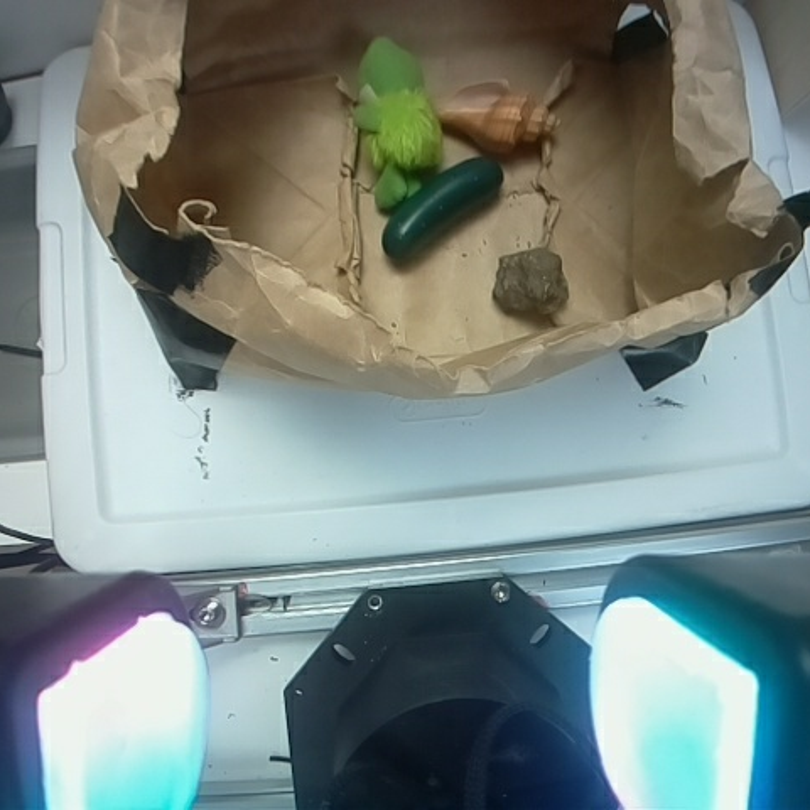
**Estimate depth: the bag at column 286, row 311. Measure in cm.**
Roughly 16.1 centimeters from the viewpoint.

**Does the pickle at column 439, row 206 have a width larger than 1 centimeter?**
Yes.

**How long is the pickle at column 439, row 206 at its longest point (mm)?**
around 73 millimeters

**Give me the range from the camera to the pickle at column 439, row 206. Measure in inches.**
It's roughly 10.8 inches from the lens.

